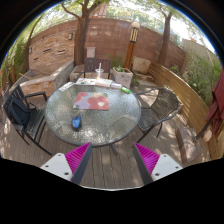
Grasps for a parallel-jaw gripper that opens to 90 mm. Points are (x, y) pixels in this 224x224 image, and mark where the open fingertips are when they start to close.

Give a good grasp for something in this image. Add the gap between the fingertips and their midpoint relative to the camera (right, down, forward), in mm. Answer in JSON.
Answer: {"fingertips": [[70, 124], [83, 121]], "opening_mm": 83, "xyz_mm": [-206, 65, 480]}

